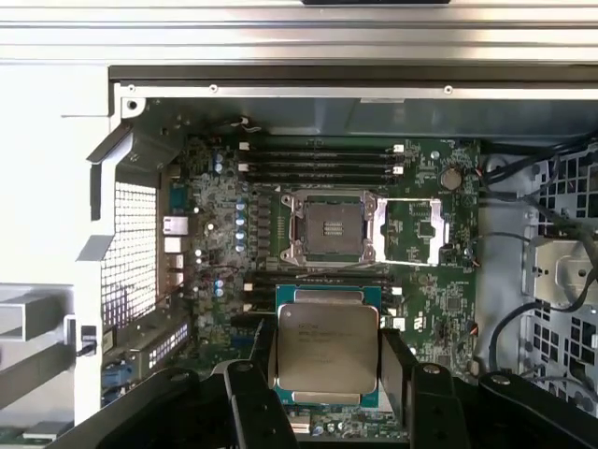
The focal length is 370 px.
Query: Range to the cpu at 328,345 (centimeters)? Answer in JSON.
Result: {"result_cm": 15.9}
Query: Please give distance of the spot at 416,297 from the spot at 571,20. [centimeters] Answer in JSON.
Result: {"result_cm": 25.2}
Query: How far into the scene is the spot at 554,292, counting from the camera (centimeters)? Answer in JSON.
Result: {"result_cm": 28.3}
